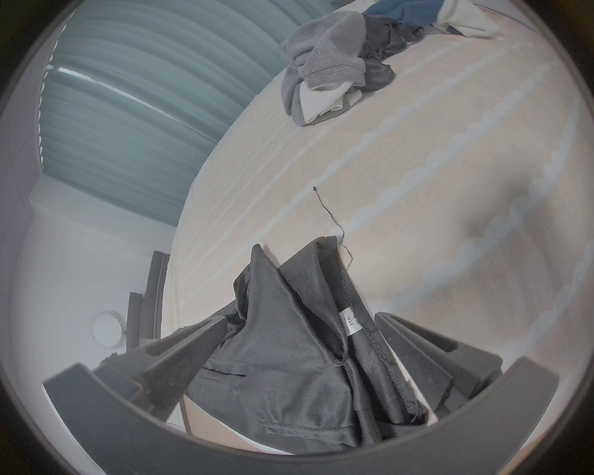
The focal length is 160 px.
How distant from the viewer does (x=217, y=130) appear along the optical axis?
1.212 metres

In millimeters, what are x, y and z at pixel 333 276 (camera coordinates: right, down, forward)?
(33, 35, 141)

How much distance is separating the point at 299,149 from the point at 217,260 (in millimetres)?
278

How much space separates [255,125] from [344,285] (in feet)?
1.957

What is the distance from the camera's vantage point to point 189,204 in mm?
943

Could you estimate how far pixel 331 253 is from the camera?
148 millimetres

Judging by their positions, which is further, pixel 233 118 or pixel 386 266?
pixel 233 118

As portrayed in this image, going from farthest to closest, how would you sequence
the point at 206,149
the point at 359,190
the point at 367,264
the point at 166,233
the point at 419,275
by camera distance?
the point at 166,233, the point at 206,149, the point at 359,190, the point at 367,264, the point at 419,275

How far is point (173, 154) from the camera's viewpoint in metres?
1.270

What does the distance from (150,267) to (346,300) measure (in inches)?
103.49

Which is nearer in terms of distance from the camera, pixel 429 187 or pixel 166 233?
pixel 429 187

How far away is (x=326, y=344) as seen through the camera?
0.117 m

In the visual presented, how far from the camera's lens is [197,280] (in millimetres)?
397

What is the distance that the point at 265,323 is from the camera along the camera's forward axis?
17.1cm

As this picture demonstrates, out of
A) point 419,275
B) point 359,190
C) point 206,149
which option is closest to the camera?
point 419,275

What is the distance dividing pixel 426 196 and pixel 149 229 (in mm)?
2912

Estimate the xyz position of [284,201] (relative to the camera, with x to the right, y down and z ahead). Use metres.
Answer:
(-0.017, -0.052, 0.228)

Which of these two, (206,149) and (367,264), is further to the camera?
(206,149)

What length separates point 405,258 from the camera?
109mm

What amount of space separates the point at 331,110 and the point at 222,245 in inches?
12.94

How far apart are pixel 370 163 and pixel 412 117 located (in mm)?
78

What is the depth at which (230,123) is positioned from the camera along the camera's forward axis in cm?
118.9

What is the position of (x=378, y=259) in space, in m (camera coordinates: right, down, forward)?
(0.068, 0.018, 0.123)
